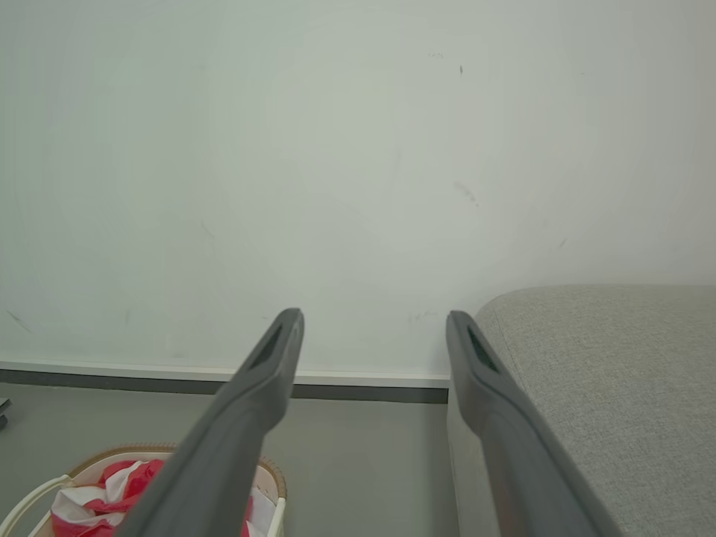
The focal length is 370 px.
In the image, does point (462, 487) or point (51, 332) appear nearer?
point (462, 487)

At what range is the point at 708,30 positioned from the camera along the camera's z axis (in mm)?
425

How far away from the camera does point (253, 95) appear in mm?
533

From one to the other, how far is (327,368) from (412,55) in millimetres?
550

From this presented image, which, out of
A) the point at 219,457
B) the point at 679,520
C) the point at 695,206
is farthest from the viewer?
the point at 695,206

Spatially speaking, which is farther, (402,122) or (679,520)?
(402,122)

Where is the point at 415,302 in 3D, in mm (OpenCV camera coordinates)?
(99, 60, 636)

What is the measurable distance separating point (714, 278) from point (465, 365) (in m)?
0.727

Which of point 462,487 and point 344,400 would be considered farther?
point 344,400

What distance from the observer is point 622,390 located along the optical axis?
267mm

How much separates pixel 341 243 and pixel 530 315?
32.3 centimetres

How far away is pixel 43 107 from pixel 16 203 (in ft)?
0.629

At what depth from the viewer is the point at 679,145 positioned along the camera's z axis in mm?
482

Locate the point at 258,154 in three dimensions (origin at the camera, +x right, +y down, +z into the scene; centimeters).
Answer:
(-15.1, -17.1, 56.6)

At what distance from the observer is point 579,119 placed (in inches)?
19.28

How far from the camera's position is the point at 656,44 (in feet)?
1.448

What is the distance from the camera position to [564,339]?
1.113ft

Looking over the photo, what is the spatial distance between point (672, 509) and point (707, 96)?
542 mm

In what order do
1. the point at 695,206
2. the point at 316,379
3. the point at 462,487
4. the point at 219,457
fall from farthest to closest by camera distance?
the point at 316,379 > the point at 695,206 > the point at 462,487 > the point at 219,457

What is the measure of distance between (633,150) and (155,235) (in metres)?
0.761

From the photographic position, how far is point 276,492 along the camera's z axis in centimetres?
43.3

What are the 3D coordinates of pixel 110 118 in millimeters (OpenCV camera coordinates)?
(-373, -226, 568)

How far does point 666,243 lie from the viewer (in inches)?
21.21
